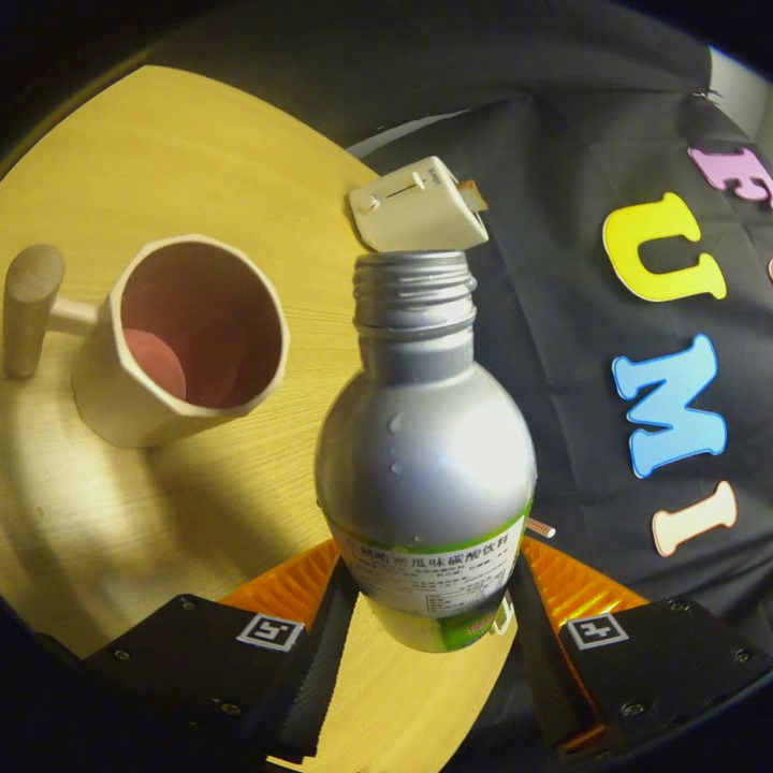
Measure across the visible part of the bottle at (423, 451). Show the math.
Actual span: about 5.6 cm
Edge pixels: (317, 451), (533, 451)
Apparent span = 533 - 317 = 216 px
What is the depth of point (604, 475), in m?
0.73
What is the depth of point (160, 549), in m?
0.14
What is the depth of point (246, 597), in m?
0.09
